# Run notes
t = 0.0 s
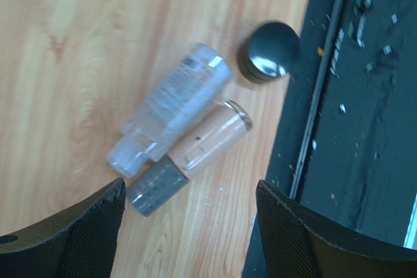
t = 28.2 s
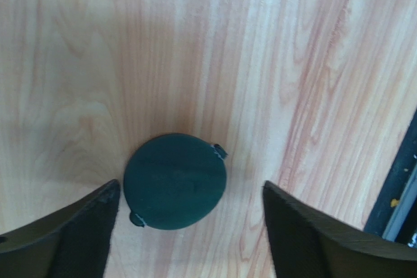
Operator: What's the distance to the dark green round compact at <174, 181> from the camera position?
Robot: 14.2 cm
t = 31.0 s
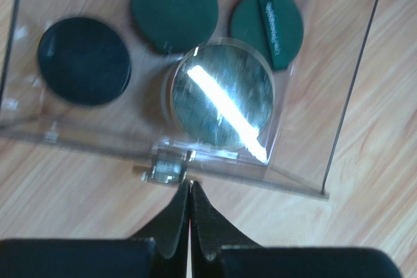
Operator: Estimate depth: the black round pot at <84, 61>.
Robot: 14.4 cm
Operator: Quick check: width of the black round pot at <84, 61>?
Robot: 4.5 cm
